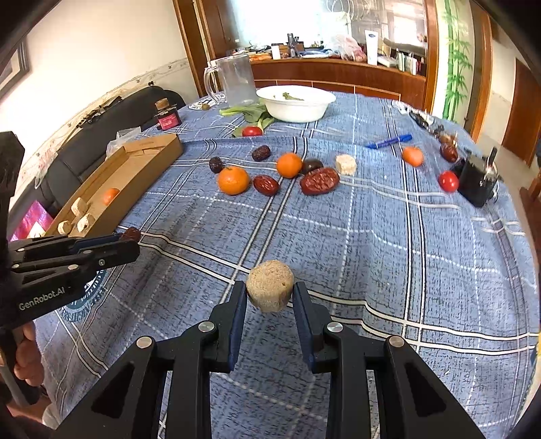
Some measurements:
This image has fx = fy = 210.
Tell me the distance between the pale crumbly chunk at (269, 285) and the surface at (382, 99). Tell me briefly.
Approximately 57.2 cm.
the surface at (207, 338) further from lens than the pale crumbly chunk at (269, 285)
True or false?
false
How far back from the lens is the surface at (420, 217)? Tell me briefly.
The camera is 18.1 cm from the surface at (420, 217).
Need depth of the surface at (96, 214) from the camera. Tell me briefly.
About 27.2 cm.
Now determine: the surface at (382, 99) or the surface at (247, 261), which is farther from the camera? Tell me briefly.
The surface at (382, 99) sits farther back.
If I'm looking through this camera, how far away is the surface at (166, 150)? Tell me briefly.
Close to 29.9 cm.
